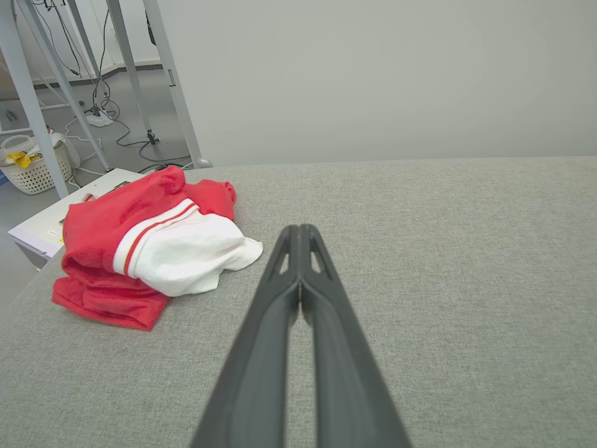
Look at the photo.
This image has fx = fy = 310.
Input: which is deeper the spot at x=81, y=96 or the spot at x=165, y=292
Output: the spot at x=81, y=96
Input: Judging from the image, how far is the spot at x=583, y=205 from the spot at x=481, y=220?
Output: ~4.5 in
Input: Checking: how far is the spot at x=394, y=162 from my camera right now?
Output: ~16.7 in
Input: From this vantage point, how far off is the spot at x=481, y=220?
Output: ~11.9 in
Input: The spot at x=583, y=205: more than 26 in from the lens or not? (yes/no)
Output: no
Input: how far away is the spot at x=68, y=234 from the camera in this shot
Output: ~9.4 in
